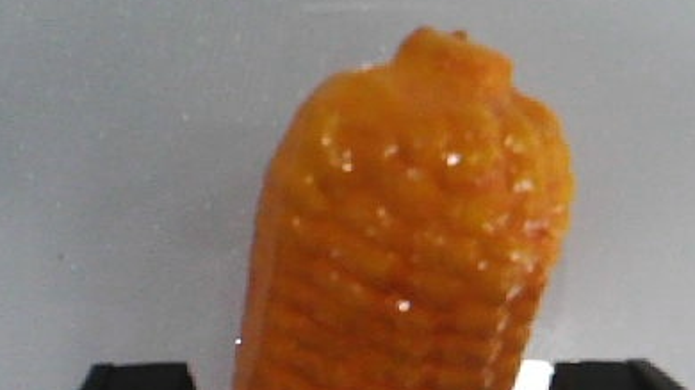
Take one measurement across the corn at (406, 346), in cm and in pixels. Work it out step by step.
True size: about 3.9 cm
Endpoints: (243, 323), (518, 363)
Size in pixels = sqrt((518 - 243)^2 + (363 - 323)^2) = 278 px
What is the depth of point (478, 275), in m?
0.111
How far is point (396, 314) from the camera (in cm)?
11.2
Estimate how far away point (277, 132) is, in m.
0.159
